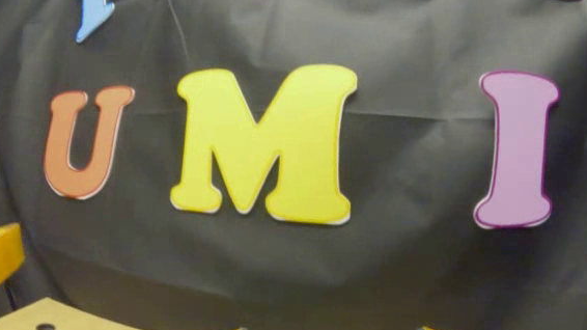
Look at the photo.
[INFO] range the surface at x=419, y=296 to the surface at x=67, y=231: 78.7 centimetres
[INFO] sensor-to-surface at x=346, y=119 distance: 54.6 centimetres
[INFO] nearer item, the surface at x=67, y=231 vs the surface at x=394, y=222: the surface at x=394, y=222
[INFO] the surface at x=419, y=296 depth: 51.9 centimetres
